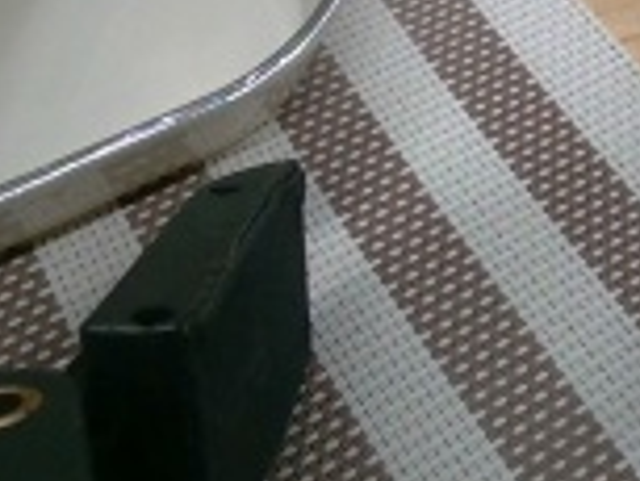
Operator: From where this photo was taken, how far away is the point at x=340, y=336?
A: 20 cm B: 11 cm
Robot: B
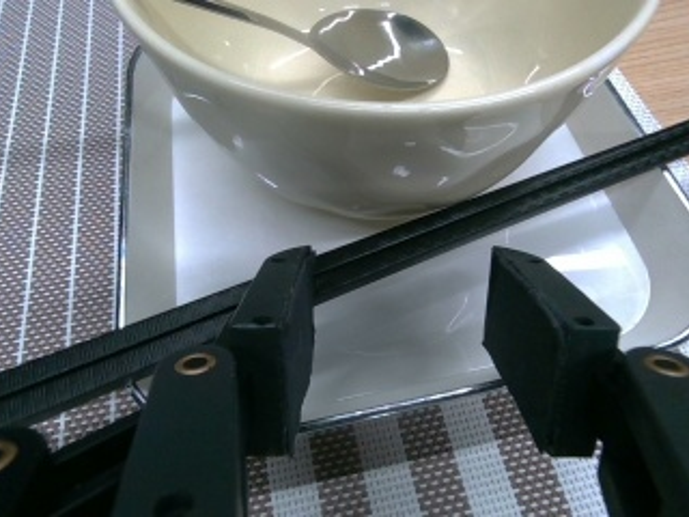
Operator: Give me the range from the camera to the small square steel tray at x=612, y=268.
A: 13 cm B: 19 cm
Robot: A
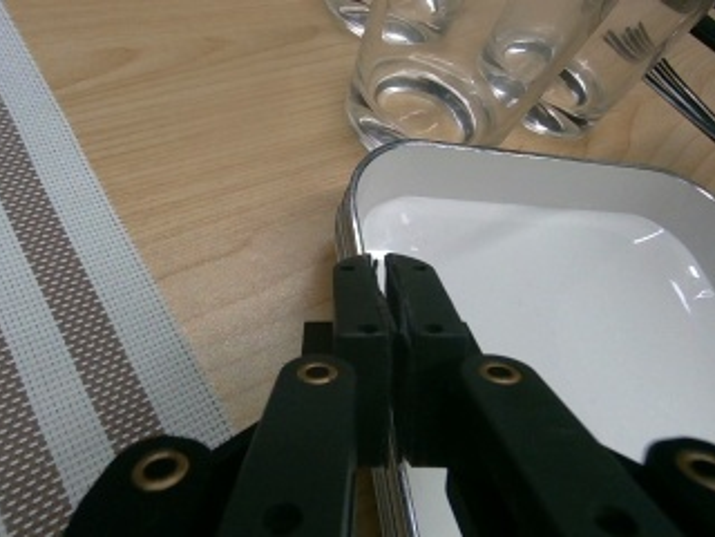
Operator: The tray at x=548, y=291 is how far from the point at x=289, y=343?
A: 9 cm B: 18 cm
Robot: A
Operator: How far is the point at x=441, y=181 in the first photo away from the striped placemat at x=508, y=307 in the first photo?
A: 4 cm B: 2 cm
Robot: B
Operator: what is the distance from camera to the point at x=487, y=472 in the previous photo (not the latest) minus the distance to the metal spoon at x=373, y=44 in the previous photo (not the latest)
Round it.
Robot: -4 cm
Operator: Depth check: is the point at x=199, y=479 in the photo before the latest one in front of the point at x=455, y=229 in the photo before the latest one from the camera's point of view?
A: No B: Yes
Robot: B
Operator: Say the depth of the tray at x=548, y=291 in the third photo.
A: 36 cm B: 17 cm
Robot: B
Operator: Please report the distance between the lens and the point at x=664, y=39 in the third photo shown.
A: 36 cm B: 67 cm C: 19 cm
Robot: C
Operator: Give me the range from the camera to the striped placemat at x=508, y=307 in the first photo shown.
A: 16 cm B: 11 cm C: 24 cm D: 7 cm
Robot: B
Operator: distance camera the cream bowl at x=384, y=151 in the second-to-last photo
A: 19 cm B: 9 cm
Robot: B
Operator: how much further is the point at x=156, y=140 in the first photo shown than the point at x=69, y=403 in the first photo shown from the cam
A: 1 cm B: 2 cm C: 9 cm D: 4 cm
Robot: D
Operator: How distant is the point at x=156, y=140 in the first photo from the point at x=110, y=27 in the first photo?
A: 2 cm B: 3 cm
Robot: B
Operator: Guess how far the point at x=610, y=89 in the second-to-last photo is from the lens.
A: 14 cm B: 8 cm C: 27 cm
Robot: A
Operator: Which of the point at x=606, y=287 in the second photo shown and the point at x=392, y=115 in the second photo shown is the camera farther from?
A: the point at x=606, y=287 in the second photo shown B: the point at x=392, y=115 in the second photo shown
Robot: A
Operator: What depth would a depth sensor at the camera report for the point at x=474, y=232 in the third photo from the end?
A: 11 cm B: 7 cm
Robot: A
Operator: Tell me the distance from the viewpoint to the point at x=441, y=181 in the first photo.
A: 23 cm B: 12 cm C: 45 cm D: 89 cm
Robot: B
